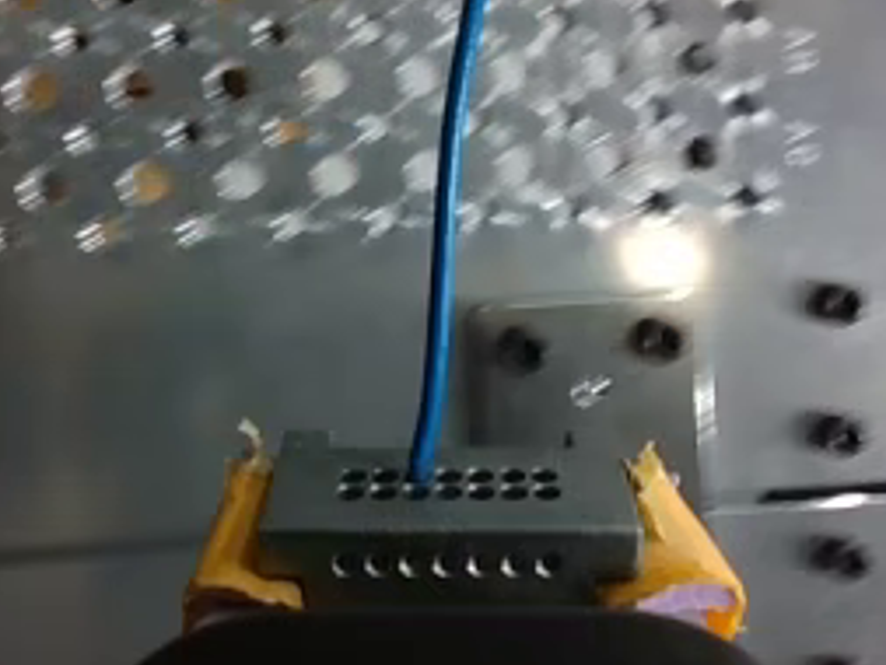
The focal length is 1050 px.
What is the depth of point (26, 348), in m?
0.223
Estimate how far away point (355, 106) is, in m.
0.223
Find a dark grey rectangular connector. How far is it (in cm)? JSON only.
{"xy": [516, 533], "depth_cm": 11.3}
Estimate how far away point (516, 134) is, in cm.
22.7
